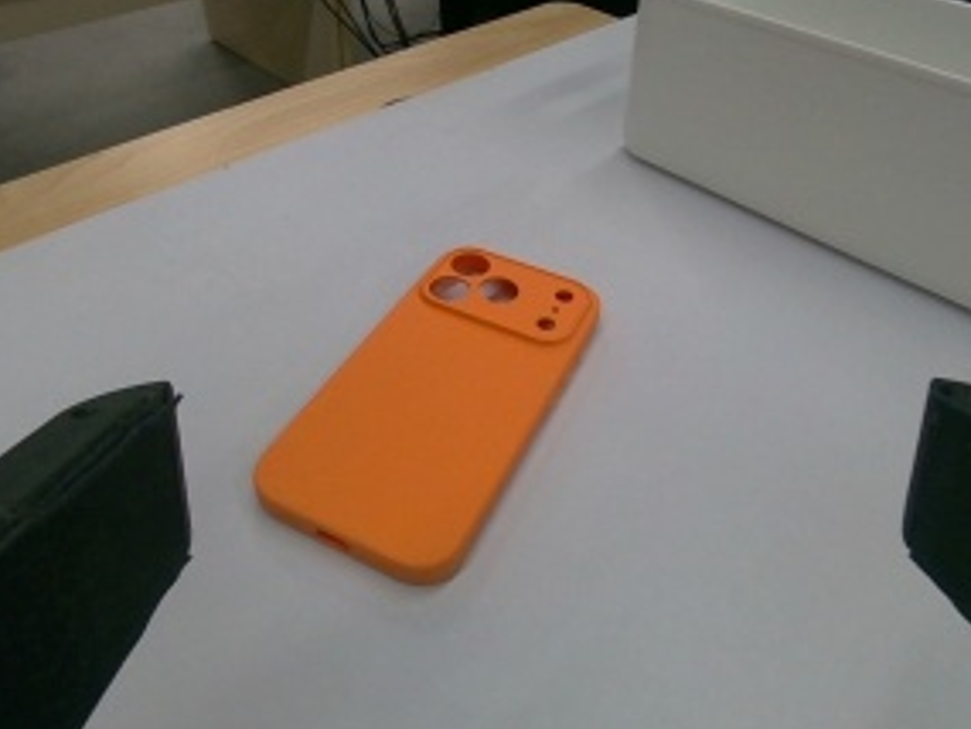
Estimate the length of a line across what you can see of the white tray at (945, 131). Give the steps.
Physical size ≈ 13.5 cm
Edges: (885, 271), (956, 0)
Size in pixels = √((956 − 885)² + (271 − 0)²) = 280 px
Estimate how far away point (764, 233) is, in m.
0.369
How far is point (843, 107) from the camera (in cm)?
31.9
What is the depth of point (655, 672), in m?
0.210
